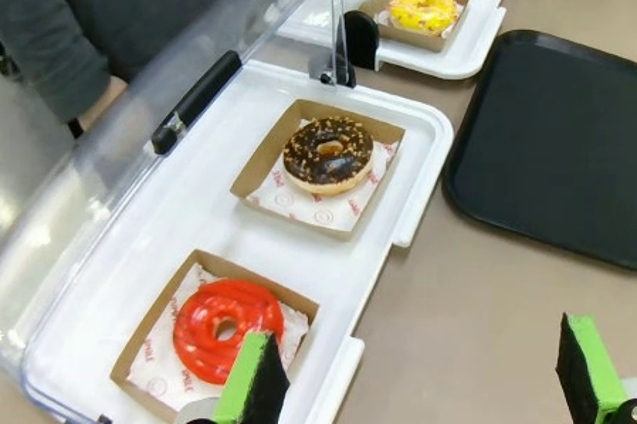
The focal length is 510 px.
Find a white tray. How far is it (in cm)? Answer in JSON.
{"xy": [182, 210], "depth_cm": 49.7}
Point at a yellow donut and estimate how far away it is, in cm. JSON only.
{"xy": [422, 10], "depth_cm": 67.2}
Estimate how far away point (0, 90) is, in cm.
182.1
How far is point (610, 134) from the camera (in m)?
0.593
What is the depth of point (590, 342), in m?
0.130
